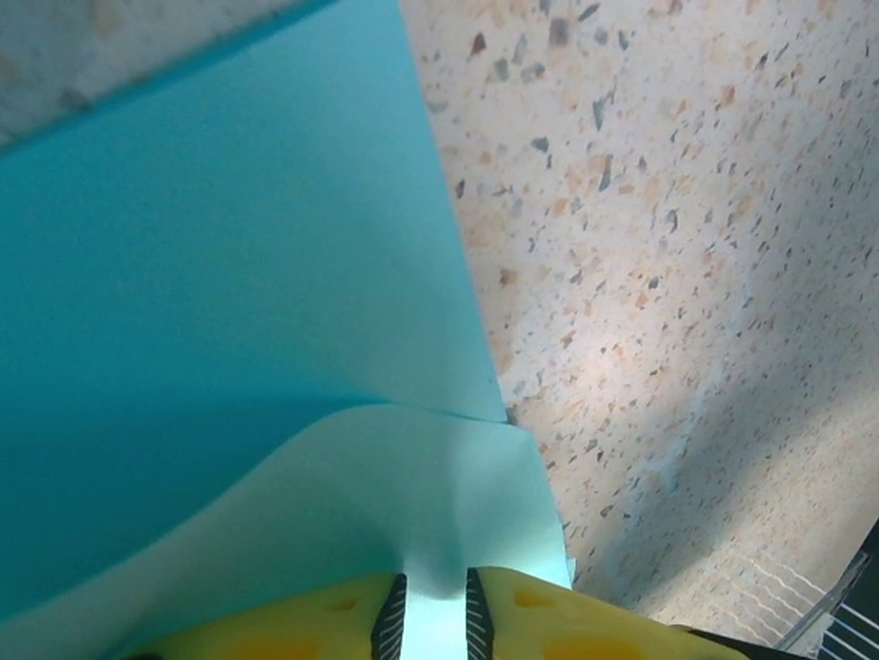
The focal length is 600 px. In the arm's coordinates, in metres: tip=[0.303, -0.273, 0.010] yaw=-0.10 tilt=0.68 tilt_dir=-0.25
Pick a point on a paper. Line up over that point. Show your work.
Paper: pixel (212, 267)
Where the gripper would land: (419, 582)
Error right in the image ≈ -0.022 m
Error up in the image ≈ 0.059 m
Image right, in the arm's axes = (cos(yaw), sin(yaw)) = (cos(-0.10), sin(-0.10)) = (0.995, -0.100)
Image up, in the arm's axes = (-sin(yaw), cos(yaw)) = (0.100, 0.995)
Move = error right × image right + error up × image up = -0.022 × (0.995, -0.100) + 0.059 × (0.100, 0.995) = (-0.016, 0.061) m
New position = tip + move = (0.303, -0.273) + (-0.016, 0.061) = (0.287, -0.212) m
Distance to move = √((-0.016)² + 0.061²) = 0.063 m
Lined up to begin with (within 0.02 m)? 0.063 ≥ 0.02, so no
